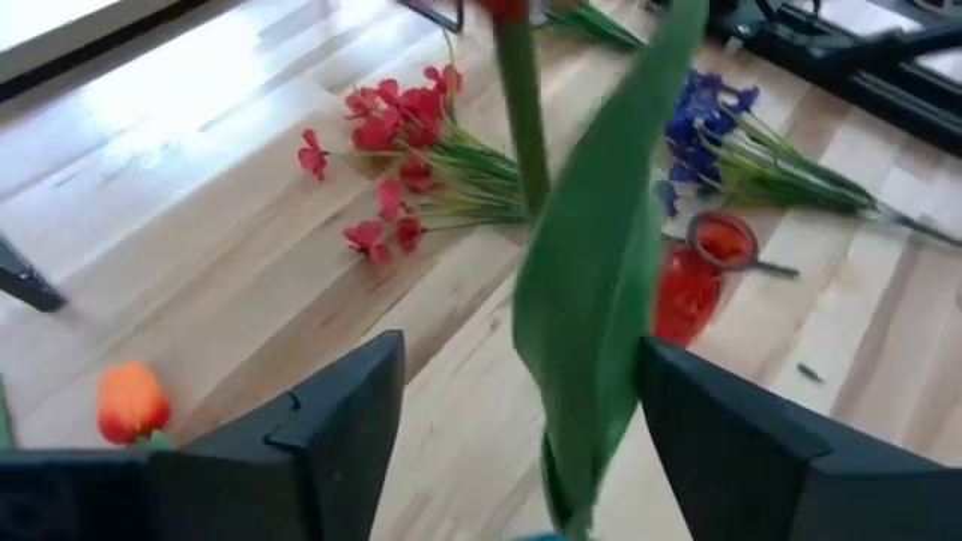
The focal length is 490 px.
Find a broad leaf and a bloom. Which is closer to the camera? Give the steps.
Broad leaf: pixel (589, 269), depth ~ 9.4 cm
Bloom: pixel (311, 155), depth ~ 35.9 cm
Comparison: 9.4 < 35.9
Answer: broad leaf
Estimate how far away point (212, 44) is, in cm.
43.9
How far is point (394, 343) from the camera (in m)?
0.098
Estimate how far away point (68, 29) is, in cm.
22.9
